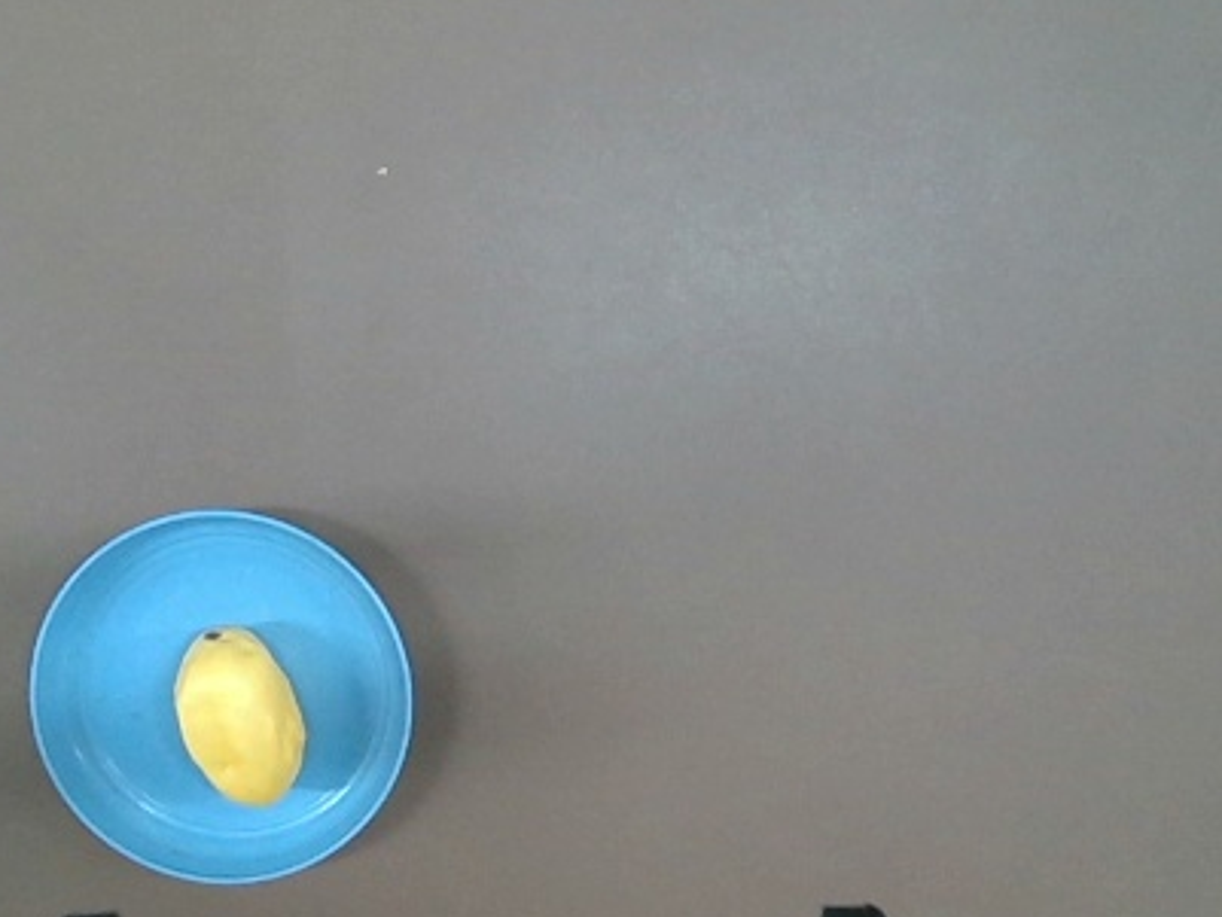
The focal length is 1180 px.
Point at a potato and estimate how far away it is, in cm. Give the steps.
Pixel: (245, 717)
Endpoints: (206, 636), (273, 803)
Span in pixels = √((273 - 206)² + (803 - 636)²) = 180 px
True span ≈ 9.0 cm
Distance = focal length · true span / span in pixels = 1180 · 9.0 / 180 = 59.0 cm
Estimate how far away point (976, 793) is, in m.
0.63
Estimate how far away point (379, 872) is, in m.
0.64
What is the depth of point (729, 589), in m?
0.62
